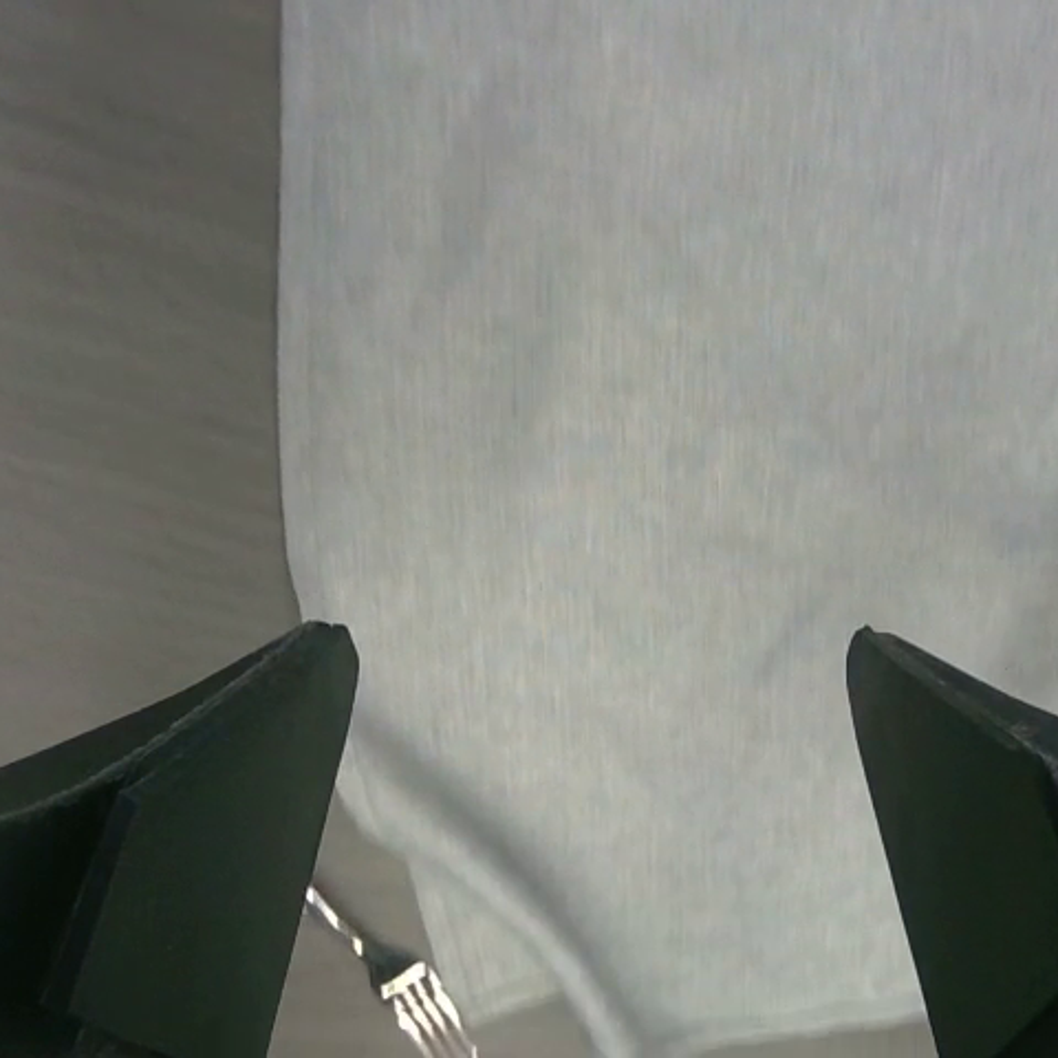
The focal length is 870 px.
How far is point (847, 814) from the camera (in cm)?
41.0
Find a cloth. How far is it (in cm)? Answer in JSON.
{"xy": [732, 331], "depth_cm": 34.9}
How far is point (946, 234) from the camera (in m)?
0.365
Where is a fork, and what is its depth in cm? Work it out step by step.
Location: (404, 981)
Edge pixels: (371, 988), (412, 955)
Apparent size = sqrt((412 - 371)^2 + (988 - 955)^2) = 53 px
Real size: about 2.2 cm
Depth = focal length * real size / apparent size = 870 * 2.2 / 53 = 36.1 cm
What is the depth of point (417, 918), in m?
0.363
